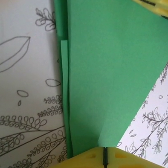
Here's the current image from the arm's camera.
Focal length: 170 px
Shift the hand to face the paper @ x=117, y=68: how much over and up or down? Slide 0.7 cm right and 4.5 cm up.
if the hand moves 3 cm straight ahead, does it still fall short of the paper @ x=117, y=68 no
